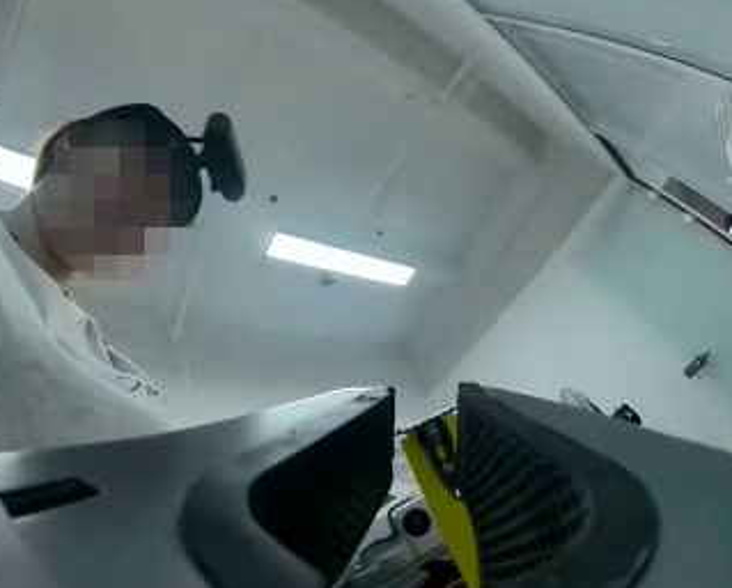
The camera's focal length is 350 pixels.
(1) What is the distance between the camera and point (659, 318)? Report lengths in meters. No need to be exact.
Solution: Seen from the camera, point (659, 318) lies at a depth of 1.9 meters.
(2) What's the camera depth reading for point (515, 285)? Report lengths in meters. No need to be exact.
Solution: The picture puts point (515, 285) at a depth of 3.1 meters.
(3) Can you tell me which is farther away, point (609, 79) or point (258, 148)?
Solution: Between point (609, 79) and point (258, 148), the greater distance from the camera belongs to point (258, 148).
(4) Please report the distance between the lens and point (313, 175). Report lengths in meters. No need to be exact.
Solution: The distance from the camera to point (313, 175) comes out to 2.6 meters.
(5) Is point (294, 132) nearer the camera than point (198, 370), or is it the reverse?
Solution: In this photo, of point (294, 132) and point (198, 370), the one closer to the camera is point (294, 132).
